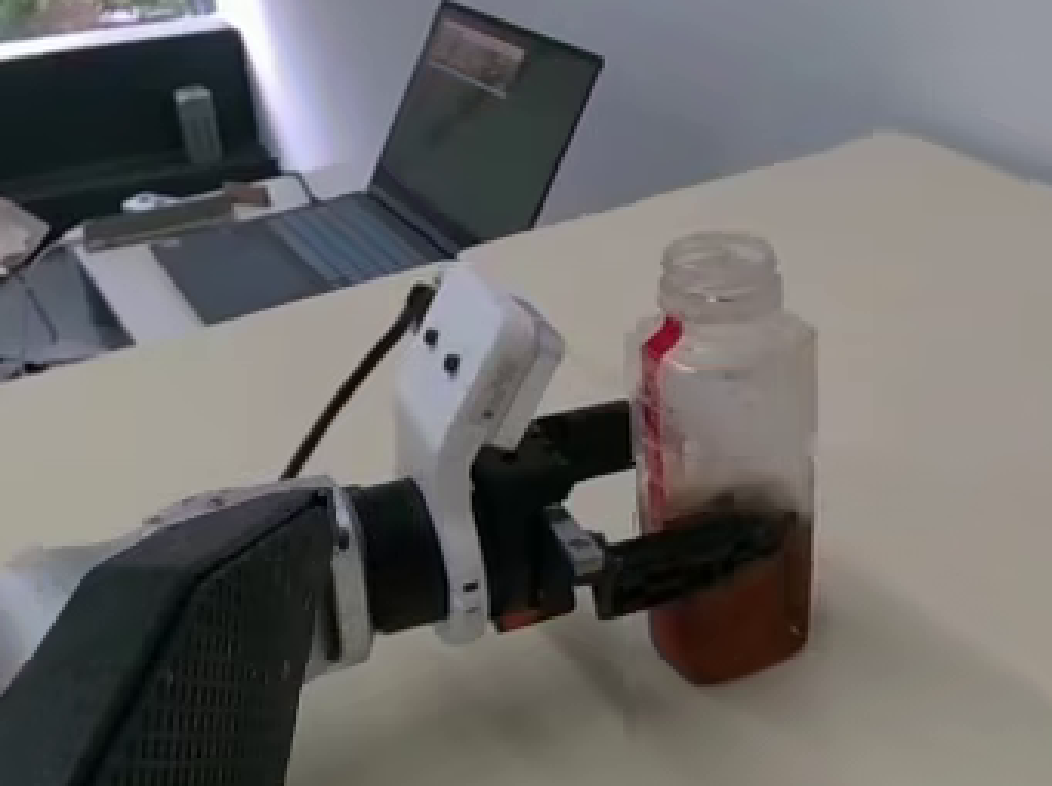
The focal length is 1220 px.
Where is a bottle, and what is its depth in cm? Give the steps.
Position in the image: (720, 365)
Edges: (637, 459), (812, 459)
Size in the image = 812 − 637 = 175 px
Real size ≈ 5.7 cm
Depth = focal length × real size ÷ size in the image = 1220 × 5.7 ÷ 175 = 39.7 cm
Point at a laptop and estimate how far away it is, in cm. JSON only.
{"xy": [495, 103], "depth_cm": 97.9}
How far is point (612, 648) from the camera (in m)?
0.450
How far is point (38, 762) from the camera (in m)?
0.062
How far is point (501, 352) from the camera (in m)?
0.333
